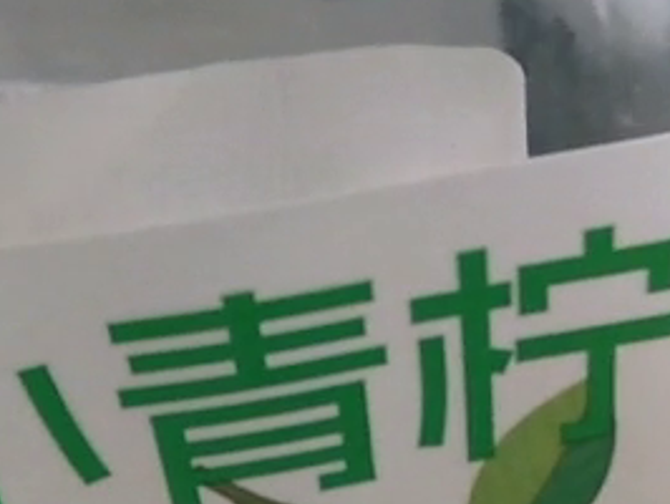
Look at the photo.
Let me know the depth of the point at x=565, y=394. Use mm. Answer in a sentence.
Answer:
The distance from the camera to the point at x=565, y=394 is 60 millimetres.
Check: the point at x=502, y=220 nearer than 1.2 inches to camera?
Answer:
Nope.
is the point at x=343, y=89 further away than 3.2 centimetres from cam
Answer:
Yep.
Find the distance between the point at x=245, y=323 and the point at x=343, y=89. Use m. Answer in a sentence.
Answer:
The point at x=245, y=323 and the point at x=343, y=89 are 0.014 metres apart.
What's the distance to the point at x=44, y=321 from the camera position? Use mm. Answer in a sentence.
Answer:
The camera is separated from the point at x=44, y=321 by 55 millimetres.
